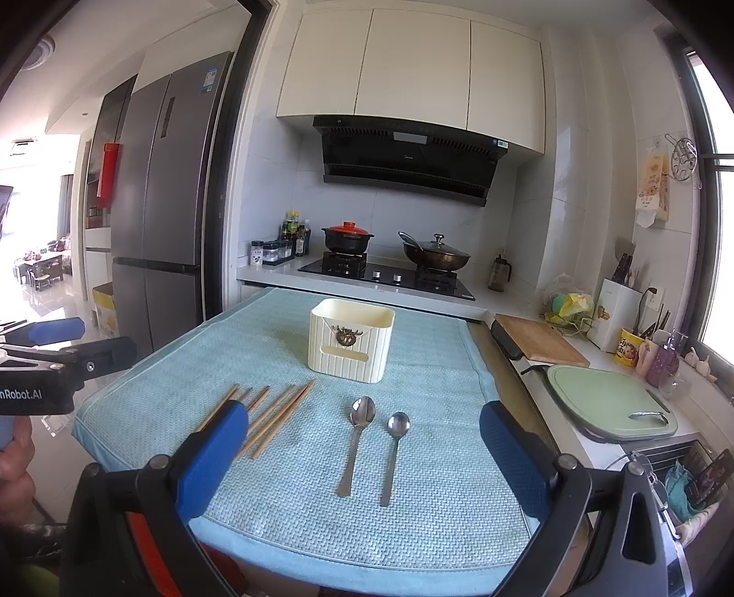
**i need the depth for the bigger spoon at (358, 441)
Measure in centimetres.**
40.1 cm

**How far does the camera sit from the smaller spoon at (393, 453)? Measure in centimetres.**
38.7 cm

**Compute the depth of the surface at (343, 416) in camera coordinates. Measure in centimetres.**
45.7 cm

